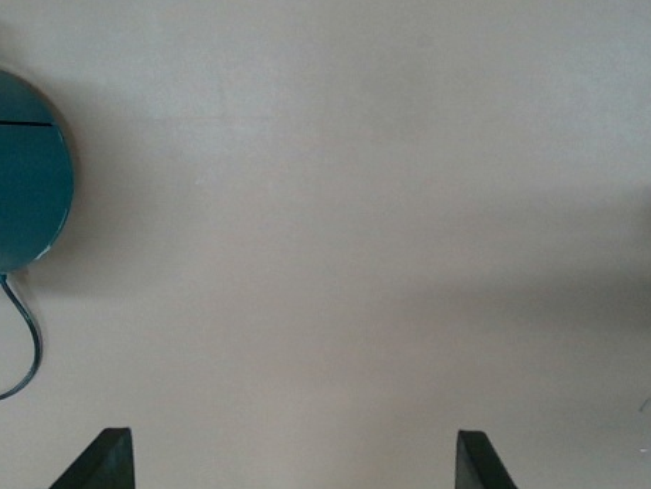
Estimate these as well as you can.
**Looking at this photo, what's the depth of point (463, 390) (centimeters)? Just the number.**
63.3

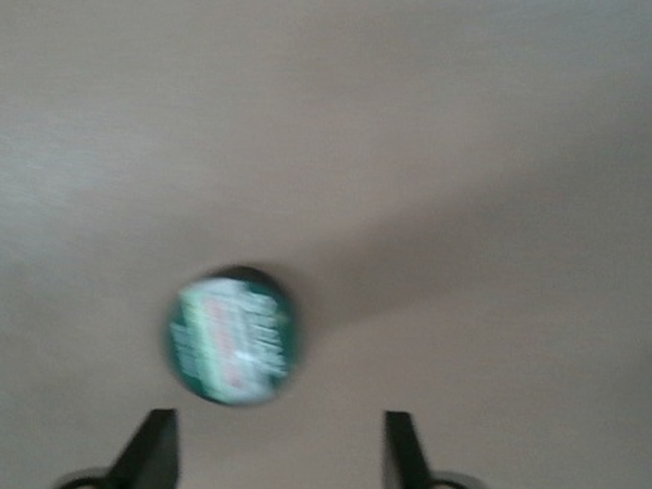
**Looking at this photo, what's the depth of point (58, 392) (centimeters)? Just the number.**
23.9

